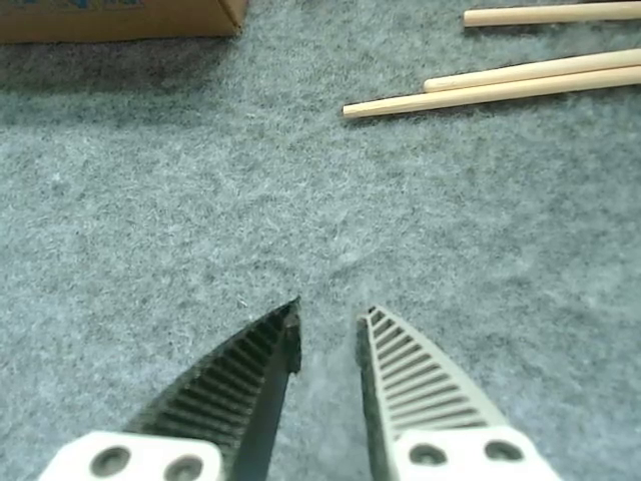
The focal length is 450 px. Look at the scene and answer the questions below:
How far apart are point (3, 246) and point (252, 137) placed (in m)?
0.12

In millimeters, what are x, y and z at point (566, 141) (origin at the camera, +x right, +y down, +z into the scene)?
(82, -33, 153)

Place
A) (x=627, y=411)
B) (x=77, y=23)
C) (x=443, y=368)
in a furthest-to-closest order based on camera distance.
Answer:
(x=77, y=23) → (x=627, y=411) → (x=443, y=368)

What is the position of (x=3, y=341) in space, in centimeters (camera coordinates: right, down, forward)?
(-12.5, 4.0, 17.9)

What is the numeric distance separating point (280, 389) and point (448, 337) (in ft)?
0.19

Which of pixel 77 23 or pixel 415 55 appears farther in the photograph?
pixel 77 23

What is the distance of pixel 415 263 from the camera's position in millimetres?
153

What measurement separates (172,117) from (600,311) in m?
0.17

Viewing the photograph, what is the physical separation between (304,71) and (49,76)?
122 millimetres

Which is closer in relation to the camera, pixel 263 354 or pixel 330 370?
pixel 263 354

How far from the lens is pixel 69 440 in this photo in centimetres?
16.3

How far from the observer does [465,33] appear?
6.70 inches

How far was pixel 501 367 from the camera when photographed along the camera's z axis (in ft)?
0.46

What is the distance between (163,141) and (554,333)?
0.16 m

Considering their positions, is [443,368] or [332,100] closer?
[443,368]

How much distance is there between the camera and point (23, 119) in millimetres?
206

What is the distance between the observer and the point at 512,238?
14.8 cm

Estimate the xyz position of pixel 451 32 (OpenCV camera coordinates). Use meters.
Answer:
(0.049, -0.078, 0.171)

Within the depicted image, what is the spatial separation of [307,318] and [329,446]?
0.134ft

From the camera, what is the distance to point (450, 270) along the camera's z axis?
150 mm

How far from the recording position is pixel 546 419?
134mm

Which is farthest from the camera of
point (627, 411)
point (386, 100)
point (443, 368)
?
point (386, 100)

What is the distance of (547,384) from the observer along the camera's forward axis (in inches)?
5.35
